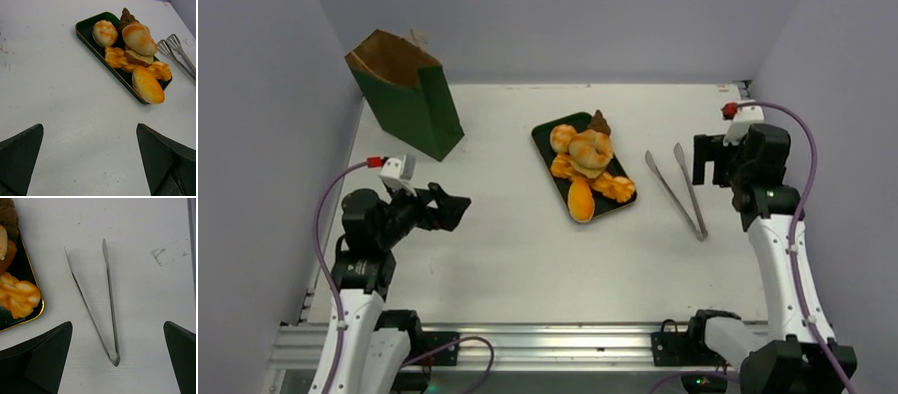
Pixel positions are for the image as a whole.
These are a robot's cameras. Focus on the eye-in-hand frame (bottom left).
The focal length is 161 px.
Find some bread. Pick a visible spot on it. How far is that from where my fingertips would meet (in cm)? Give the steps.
Where the fingertips would meet: at (117, 317), depth ≈ 14.9 cm
Bread: at (14, 296), depth ≈ 30.7 cm
Ahead = object depth - fingertip depth = 30.7 - 14.9 = 15.8 cm
Right of the fingertips ≈ -20.2 cm
Down from the fingertips ≈ -2.2 cm
Distance = √(ahead² + right² + down²) = √(15.8² + (-20.2)² + (-2.2)²) = 25.7 cm
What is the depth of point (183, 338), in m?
0.107
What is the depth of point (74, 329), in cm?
34.6
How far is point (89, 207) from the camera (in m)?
0.397
